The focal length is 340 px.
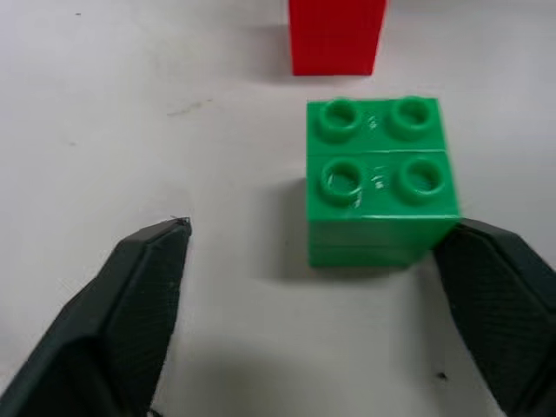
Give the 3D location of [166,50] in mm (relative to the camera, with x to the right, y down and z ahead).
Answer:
(-47, -67, 144)

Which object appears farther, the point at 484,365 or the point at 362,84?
the point at 362,84

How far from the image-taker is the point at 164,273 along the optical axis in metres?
0.078

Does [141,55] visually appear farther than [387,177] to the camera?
Yes

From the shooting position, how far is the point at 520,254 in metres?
0.068

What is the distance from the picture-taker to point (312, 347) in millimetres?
92

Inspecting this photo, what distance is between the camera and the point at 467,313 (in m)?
0.079

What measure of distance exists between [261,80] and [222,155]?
36 millimetres

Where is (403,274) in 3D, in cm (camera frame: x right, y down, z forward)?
(3.6, 1.8, 9.7)

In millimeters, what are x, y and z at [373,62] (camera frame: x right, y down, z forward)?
(34, -53, 122)

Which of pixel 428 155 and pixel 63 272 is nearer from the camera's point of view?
pixel 428 155

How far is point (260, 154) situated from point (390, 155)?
0.053m

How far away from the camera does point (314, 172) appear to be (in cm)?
7.9

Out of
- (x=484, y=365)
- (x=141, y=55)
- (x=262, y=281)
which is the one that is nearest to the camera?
(x=484, y=365)

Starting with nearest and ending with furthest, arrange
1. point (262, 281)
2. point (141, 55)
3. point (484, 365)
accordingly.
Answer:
point (484, 365)
point (262, 281)
point (141, 55)

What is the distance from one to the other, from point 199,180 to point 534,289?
9.6 centimetres

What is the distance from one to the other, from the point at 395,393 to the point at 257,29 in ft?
0.462

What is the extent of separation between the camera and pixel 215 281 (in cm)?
10.3

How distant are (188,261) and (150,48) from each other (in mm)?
97

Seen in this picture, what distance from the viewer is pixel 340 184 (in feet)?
0.253

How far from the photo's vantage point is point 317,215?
0.074 m

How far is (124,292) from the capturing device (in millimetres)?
62
